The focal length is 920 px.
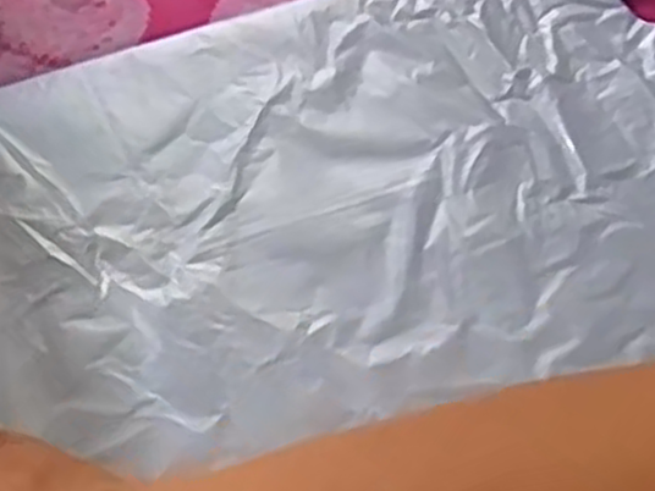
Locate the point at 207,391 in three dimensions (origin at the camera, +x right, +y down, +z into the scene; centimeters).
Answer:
(-4.9, 5.9, 37.8)

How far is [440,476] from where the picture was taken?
27.2 centimetres

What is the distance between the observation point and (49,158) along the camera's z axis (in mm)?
413

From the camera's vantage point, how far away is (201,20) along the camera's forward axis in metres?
0.468

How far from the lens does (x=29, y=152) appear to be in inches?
16.22

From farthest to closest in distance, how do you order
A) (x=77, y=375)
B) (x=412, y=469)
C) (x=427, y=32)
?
(x=427, y=32) > (x=77, y=375) > (x=412, y=469)

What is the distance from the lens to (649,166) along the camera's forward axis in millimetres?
459

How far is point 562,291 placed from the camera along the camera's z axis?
16.56 inches

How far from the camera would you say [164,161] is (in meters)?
0.423

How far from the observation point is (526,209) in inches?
17.31

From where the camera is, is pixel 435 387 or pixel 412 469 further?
pixel 435 387

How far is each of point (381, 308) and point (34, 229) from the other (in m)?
0.156

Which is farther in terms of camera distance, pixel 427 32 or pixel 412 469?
pixel 427 32

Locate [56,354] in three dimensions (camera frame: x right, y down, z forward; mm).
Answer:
(-111, 45, 374)

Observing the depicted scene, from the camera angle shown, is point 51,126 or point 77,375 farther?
point 51,126

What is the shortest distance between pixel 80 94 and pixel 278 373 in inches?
6.50

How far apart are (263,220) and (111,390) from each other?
0.101m

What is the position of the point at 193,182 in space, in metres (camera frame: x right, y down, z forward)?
(-0.062, -0.029, 0.420)

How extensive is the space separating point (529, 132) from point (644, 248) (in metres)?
0.076

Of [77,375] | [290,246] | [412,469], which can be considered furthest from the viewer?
[290,246]

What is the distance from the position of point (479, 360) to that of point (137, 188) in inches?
6.60

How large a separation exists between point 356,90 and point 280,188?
0.227 feet

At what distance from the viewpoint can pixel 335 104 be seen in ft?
1.481
